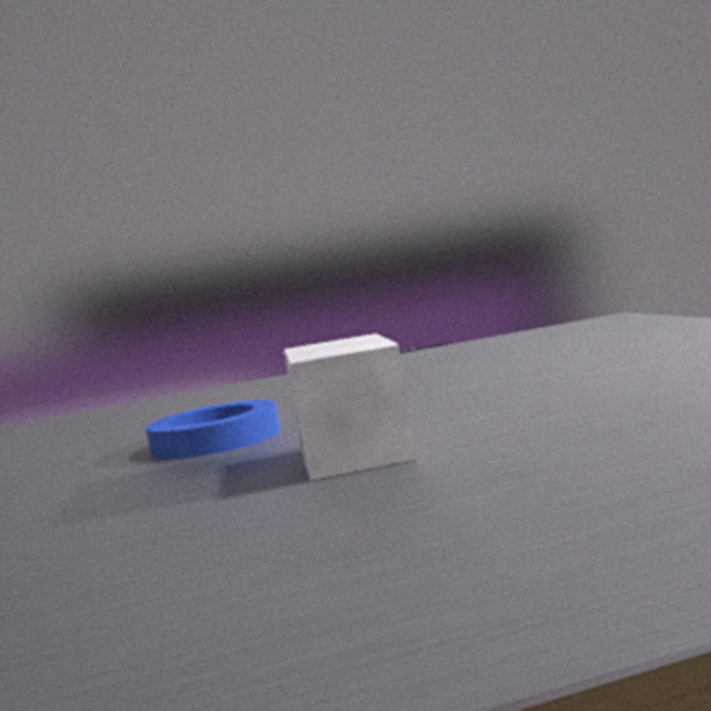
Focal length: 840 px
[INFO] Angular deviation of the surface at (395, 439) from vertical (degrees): 0
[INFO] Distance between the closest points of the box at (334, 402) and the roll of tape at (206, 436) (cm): 7
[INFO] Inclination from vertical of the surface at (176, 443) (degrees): 0
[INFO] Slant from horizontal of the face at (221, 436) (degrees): 90
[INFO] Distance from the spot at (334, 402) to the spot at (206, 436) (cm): 19
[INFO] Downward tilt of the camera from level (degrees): 6
